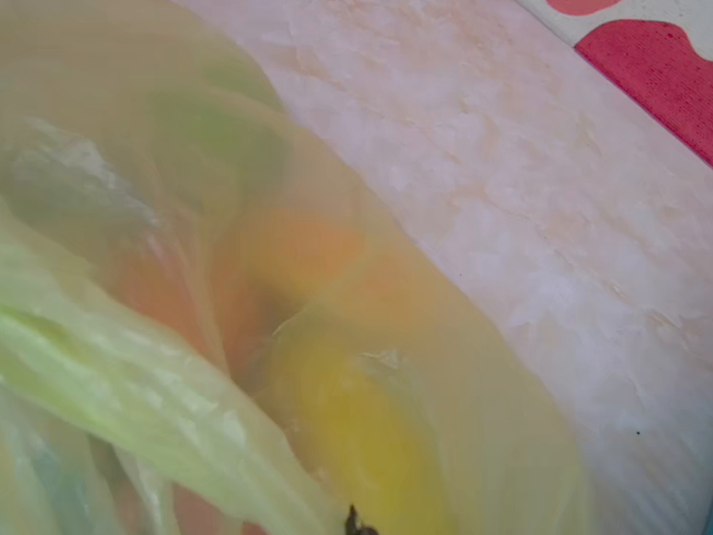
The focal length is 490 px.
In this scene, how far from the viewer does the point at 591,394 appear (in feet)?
0.973

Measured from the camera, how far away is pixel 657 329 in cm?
33.4

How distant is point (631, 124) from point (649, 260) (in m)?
0.141

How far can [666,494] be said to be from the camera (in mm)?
276

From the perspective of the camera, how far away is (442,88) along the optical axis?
1.330ft

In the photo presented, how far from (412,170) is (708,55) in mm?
307

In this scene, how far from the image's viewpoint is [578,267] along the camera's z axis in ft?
1.131

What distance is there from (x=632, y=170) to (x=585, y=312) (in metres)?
0.155

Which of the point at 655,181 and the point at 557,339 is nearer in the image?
the point at 557,339

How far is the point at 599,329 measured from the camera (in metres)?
0.323

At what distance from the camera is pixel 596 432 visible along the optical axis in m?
0.285

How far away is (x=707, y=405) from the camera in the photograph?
1.029ft

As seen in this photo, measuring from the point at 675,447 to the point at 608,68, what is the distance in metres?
0.364

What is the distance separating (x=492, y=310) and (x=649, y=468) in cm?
11.9

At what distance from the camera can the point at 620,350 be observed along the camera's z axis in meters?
0.319

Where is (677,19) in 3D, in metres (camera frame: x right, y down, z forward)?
(0.288, -0.208, 0.448)

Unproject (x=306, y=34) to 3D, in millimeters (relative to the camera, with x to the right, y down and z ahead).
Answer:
(-40, -176, 398)

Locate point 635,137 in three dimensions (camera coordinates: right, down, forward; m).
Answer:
(0.243, -0.105, 0.434)

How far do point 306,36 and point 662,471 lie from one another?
1.227 feet

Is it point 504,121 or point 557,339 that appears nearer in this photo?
point 557,339
